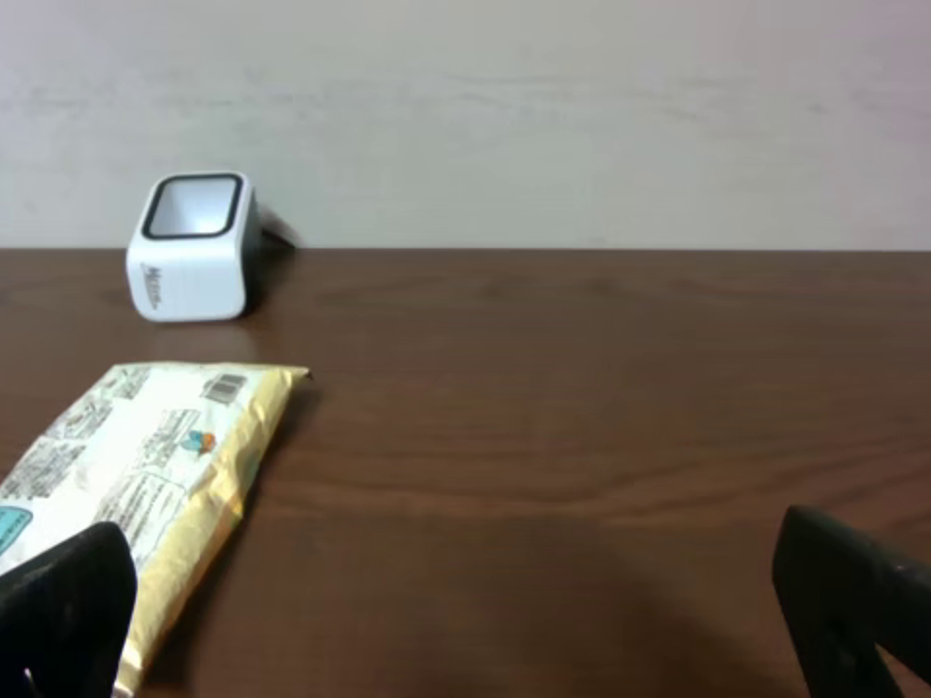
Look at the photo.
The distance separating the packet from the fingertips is 25 cm.
